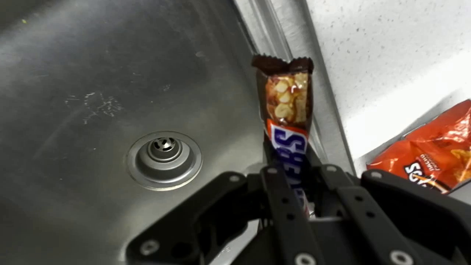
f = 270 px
Of the drain at (164, 159) and the wrapper at (283, 76), the one farther from the camera is the drain.
In this image, the depth of the orange-red snack bag at (427, 158) is roughly 32.2 cm.
To grasp the drain at (164, 159), the gripper must open about 11.4 cm.
